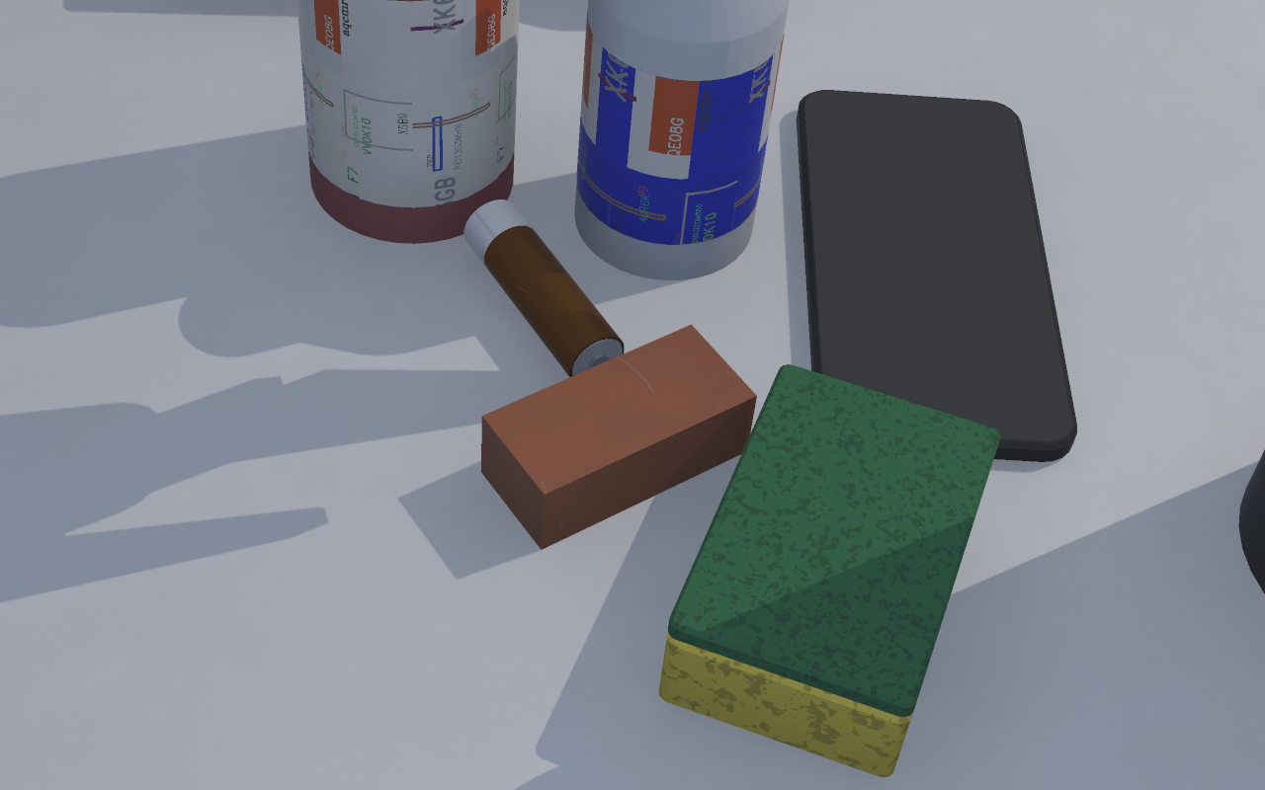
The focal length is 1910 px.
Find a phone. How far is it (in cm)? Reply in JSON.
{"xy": [932, 263], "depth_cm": 58.4}
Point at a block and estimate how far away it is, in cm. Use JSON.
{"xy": [616, 434], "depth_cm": 50.8}
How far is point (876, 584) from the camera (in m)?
0.467
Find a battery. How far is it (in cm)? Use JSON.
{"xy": [541, 287], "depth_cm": 55.2}
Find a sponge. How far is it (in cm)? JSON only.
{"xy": [828, 570], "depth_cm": 46.9}
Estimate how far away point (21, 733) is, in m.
0.461
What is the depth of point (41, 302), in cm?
55.8
